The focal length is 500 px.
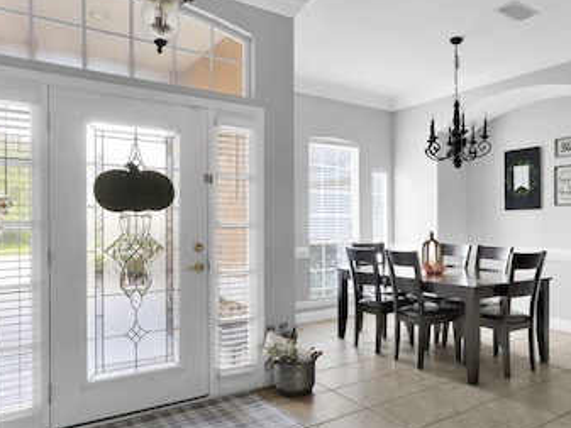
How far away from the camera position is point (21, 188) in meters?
3.09

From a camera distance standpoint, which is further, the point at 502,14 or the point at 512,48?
the point at 512,48

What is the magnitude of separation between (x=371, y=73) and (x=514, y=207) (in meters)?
2.36

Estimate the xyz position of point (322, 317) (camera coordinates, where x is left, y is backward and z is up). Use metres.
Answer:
(-0.50, -6.23, -1.29)

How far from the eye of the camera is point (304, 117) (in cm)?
612

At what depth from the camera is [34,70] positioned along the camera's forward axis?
10.2 ft

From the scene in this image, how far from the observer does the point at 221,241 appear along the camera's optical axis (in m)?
3.63

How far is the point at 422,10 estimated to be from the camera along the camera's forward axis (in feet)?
12.9

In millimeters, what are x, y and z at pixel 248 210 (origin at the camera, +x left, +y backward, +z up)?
(240, -3741, 24)

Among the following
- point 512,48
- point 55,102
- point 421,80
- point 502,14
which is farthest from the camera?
point 421,80

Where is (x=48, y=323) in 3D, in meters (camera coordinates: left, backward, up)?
(1.28, -3.12, -0.62)

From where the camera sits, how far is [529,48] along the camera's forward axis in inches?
176

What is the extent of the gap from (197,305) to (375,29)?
110 inches

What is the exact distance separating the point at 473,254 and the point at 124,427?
3.66 meters

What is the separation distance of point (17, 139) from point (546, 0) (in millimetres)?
3686

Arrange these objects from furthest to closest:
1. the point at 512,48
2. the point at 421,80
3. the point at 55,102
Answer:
the point at 421,80 → the point at 512,48 → the point at 55,102

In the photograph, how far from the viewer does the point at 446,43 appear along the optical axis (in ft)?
15.0

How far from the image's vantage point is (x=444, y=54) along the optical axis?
4.89m

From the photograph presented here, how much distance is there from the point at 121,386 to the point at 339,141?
13.2 feet

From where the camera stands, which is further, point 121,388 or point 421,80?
point 421,80

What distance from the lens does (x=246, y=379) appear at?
3.72m

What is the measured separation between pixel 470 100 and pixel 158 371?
14.2 feet

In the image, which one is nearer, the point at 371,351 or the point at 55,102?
the point at 55,102
